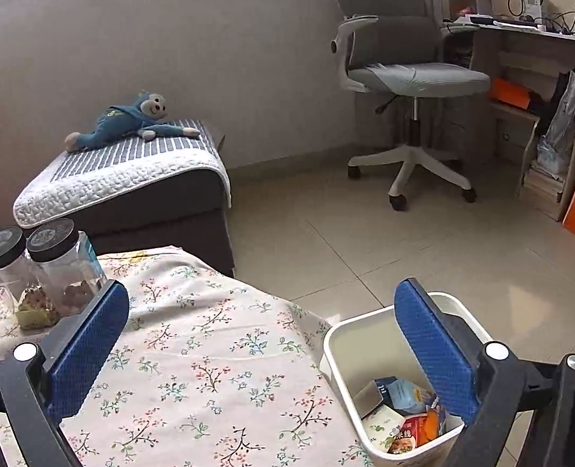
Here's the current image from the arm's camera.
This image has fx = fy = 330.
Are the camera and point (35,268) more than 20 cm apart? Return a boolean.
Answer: True
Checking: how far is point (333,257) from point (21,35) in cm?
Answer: ~146.7 cm.
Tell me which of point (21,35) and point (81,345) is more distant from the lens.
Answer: Point (21,35).
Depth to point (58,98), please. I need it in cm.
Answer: ~99.3 cm.
